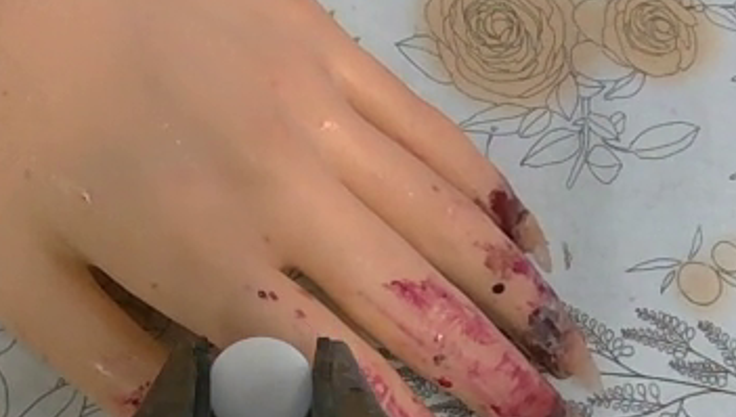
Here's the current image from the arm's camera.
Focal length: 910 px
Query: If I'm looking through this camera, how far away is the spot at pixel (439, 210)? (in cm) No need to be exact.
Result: That's 18 cm.
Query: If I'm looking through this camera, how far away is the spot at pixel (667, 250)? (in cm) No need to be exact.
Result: That's 23 cm.
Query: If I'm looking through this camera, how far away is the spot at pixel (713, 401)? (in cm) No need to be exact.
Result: That's 22 cm.
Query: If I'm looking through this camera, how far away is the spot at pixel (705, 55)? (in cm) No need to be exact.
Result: That's 25 cm.
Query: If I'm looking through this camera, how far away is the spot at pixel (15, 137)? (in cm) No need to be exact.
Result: That's 15 cm.
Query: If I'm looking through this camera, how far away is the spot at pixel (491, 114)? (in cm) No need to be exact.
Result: That's 22 cm.
